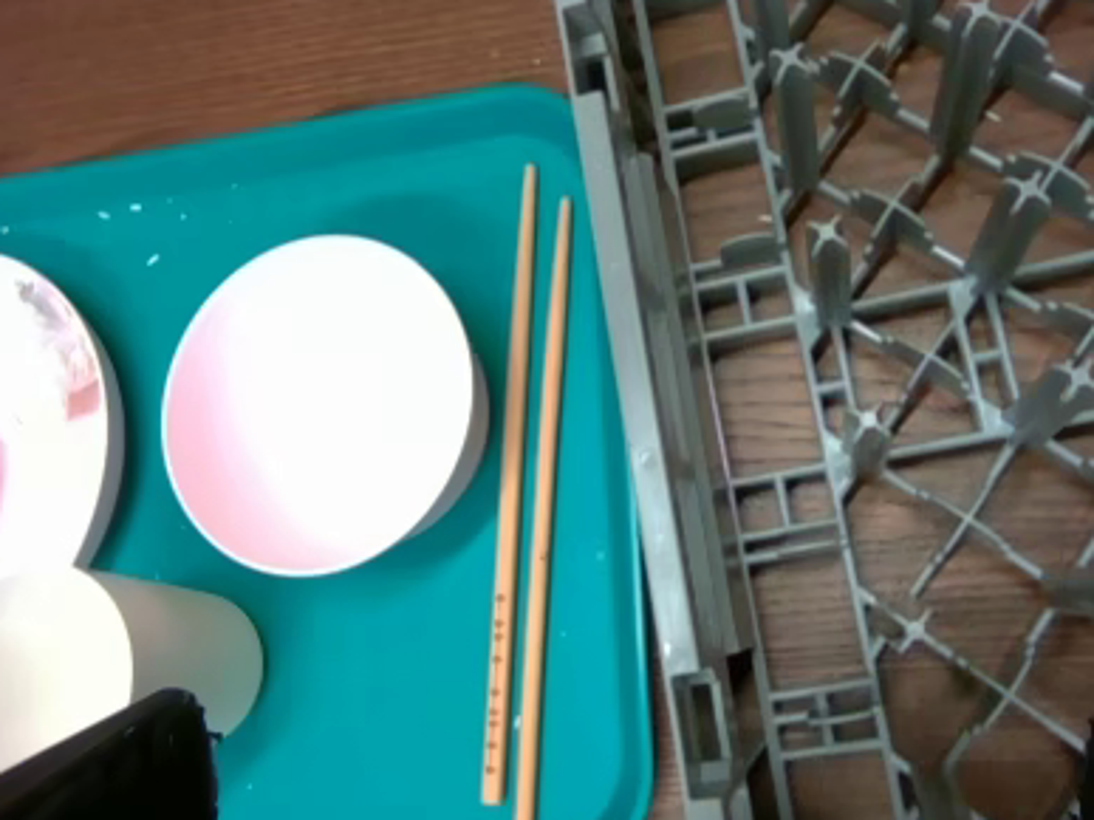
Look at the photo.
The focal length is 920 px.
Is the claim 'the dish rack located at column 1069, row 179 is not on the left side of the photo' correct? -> Yes.
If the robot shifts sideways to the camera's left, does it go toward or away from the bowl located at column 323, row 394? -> Toward.
